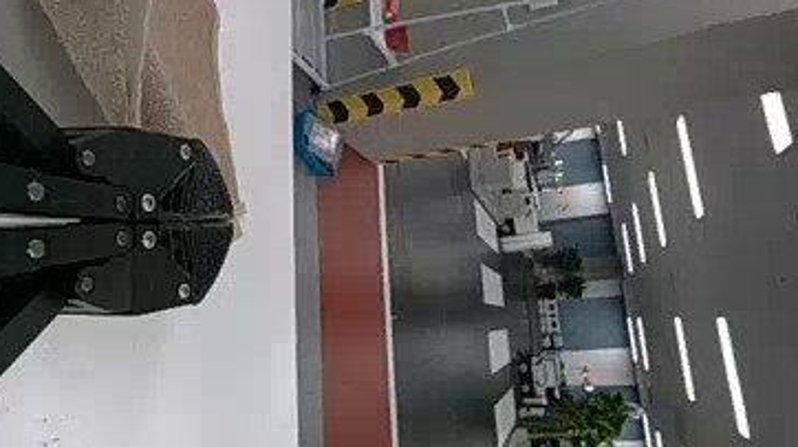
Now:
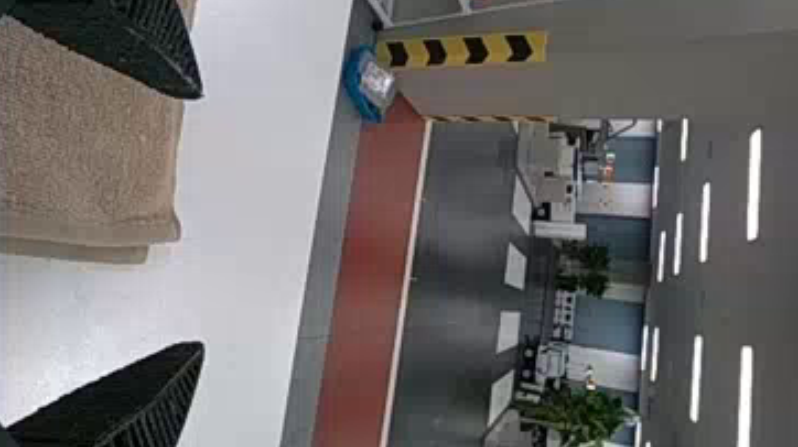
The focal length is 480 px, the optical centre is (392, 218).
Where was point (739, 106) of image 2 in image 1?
[651, 104]
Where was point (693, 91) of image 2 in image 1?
[608, 98]
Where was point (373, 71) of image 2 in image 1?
[319, 131]
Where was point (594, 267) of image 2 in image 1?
[568, 270]
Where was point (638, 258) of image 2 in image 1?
[607, 254]
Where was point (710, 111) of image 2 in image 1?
[629, 112]
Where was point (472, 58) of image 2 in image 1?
[407, 103]
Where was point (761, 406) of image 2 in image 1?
[746, 372]
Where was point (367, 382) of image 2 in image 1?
[368, 428]
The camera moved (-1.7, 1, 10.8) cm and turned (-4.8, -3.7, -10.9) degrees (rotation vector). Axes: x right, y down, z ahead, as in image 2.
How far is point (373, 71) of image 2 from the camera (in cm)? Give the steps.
Match in image 1: (319, 131)
Lens distortion: small
Without the rotation = (319, 131) rotated by (4.8, 3.7, 10.9) degrees = (371, 80)
Disparity in y = 80 - 71 = 9 px, too small to triangulate
Depth by eye ≈ 210.7 cm
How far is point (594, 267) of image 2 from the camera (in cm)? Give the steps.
Match in image 1: (568, 270)
Lens distortion: small
Without the rotation = (568, 270) rotated by (4.8, 3.7, 10.9) degrees = (593, 266)
Disparity in x = 593 - 594 = -1 px, too small to triangulate
Depth by eye ≈ 1222.2 cm
